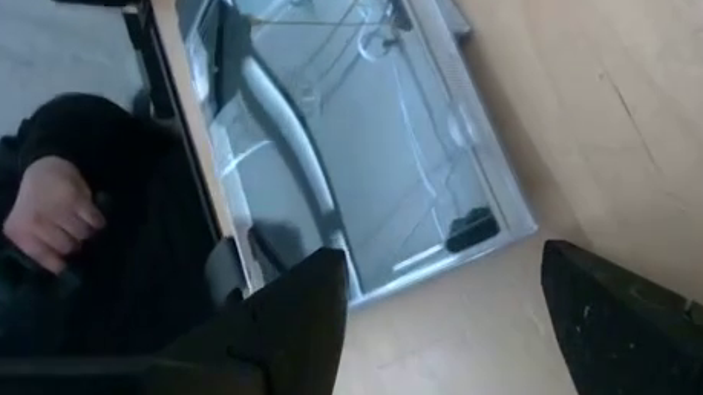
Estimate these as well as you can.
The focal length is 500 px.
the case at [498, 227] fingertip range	0.015 m.
